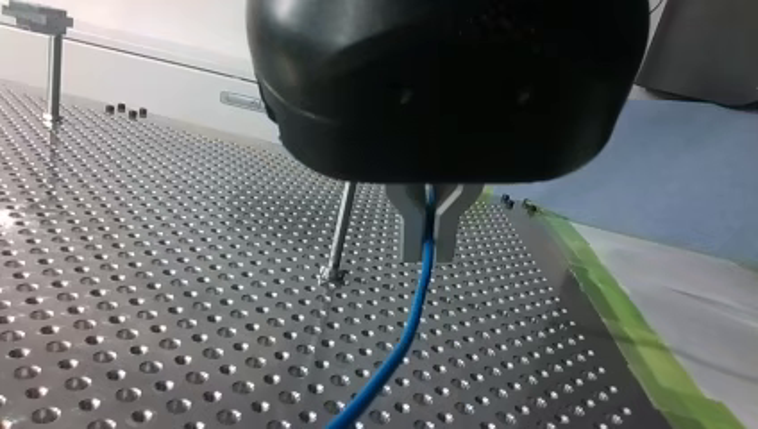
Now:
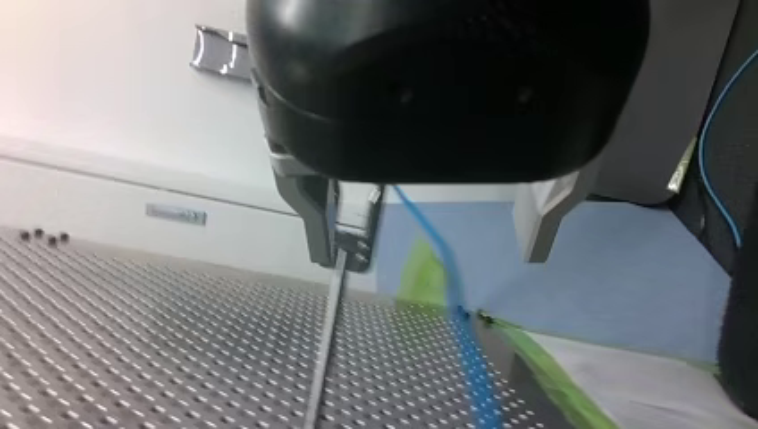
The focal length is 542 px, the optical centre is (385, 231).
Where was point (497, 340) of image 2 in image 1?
[537, 226]
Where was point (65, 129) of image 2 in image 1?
[145, 16]
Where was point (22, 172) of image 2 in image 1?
[109, 57]
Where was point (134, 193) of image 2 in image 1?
[209, 80]
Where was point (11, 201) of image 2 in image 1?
[101, 85]
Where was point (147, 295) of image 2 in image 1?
[216, 167]
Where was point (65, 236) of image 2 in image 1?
[144, 111]
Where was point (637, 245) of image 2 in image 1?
[708, 145]
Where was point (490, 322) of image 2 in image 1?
[534, 211]
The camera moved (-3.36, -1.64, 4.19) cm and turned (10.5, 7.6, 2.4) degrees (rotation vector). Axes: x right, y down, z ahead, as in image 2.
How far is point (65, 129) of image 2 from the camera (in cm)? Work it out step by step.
In image 1: (145, 16)
Lens distortion: small
Corrected for the turn = (145, 16) rotated by (-10.5, -7.6, -2.4) degrees = (62, 125)
Disparity in y = 125 - 129 = -4 px, too small to triangulate
Estimated depth: about 131.3 cm
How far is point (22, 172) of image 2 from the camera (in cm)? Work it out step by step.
In image 1: (109, 57)
Lens distortion: small
Corrected for the turn = (109, 57) rotated by (-10.5, -7.6, -2.4) degrees = (20, 166)
Disparity in y = 166 - 172 = -6 px, too small to triangulate
Estimated depth: about 108.3 cm
